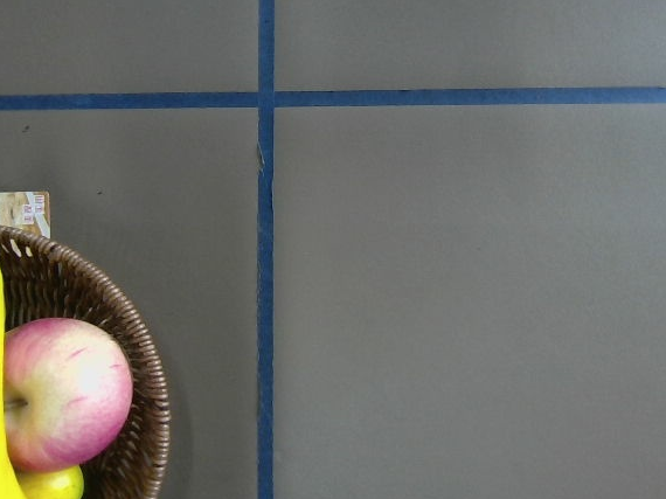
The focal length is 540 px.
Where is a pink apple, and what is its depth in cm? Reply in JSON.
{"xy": [61, 393], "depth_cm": 27.2}
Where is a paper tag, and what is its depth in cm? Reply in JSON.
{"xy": [5, 210], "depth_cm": 35.0}
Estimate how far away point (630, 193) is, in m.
0.338
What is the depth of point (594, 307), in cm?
34.0
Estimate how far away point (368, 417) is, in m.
0.348
